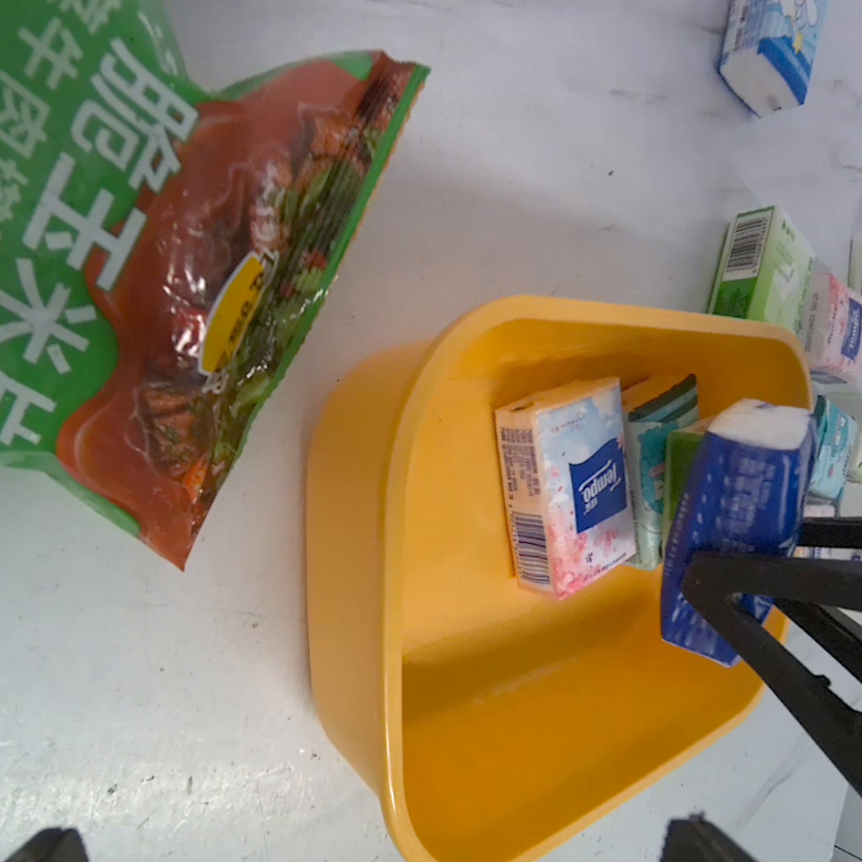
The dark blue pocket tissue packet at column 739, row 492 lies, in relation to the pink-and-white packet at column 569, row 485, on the right side of it in the image.
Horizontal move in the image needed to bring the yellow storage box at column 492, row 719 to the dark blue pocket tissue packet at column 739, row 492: right.
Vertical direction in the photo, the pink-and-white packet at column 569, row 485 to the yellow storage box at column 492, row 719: down.
